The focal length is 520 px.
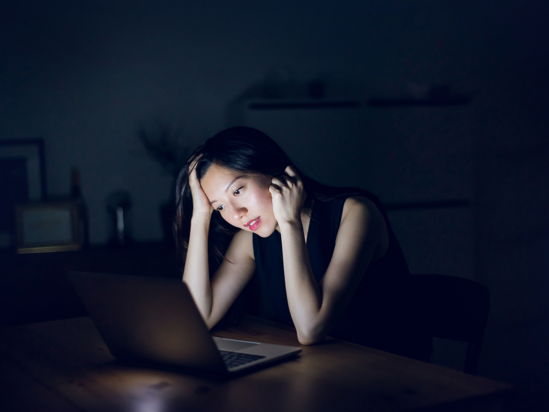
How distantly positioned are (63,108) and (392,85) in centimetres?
212

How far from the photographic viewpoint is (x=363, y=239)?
149 cm

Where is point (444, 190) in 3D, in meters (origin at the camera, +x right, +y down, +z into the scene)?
(1.09, -0.10, 3.35)

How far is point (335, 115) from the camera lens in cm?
317

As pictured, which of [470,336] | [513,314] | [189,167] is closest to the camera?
[470,336]

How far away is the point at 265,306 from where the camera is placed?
294cm

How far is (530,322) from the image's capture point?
3273 millimetres

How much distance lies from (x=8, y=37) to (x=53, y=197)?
87 centimetres

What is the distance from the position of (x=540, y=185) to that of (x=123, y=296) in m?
3.03

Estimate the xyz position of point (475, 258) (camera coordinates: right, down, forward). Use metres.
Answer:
(1.31, 0.34, 3.39)

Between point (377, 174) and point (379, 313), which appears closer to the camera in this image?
point (379, 313)

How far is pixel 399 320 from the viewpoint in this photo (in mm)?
1649

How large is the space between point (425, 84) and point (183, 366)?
3.03m

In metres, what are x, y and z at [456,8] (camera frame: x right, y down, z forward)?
(1.23, -1.33, 3.52)

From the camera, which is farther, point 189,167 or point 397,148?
point 397,148

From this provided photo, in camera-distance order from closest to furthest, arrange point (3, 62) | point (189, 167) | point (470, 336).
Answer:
point (470, 336), point (189, 167), point (3, 62)

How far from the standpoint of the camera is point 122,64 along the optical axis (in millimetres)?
2990

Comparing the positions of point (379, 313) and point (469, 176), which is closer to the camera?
point (379, 313)

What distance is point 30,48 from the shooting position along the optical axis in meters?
2.81

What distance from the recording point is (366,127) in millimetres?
3237

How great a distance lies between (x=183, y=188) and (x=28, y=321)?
4.19 feet

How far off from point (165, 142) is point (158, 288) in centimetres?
210

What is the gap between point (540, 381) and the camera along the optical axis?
10.3 ft
